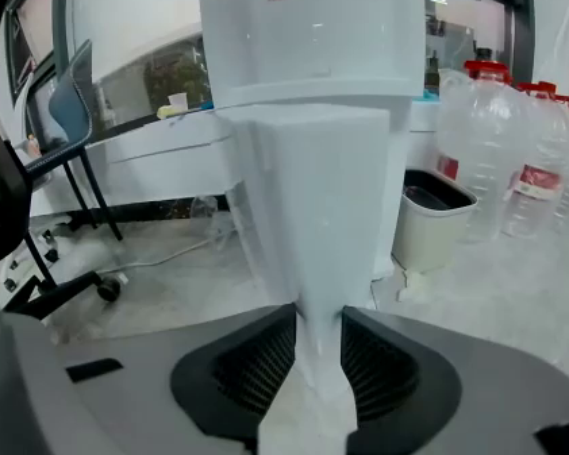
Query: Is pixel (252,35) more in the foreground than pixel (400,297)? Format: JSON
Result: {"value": true}
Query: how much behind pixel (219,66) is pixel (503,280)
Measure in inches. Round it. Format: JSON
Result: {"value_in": 5}
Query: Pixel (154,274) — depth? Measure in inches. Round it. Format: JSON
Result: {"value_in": 23}
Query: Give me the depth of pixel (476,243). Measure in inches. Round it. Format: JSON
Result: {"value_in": 18}
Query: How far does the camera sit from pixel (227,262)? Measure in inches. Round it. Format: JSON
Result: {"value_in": 23}
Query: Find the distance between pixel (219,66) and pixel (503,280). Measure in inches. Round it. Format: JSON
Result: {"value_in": 30}
